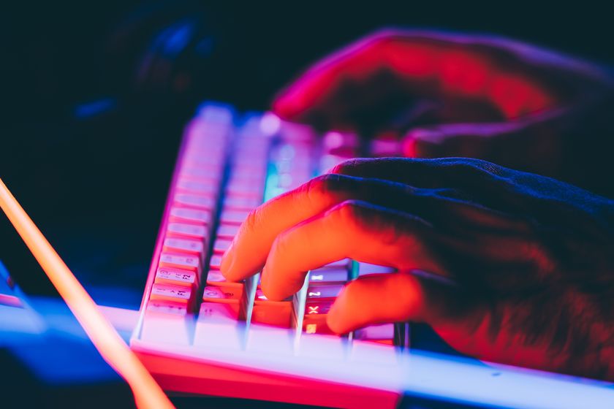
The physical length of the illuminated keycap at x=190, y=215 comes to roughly 17 mm.
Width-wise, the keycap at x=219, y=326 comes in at 22 mm.
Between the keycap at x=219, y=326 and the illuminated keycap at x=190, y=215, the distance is 61 mm.
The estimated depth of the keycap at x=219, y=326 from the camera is 238 mm.
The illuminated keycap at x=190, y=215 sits 282 mm from the camera.
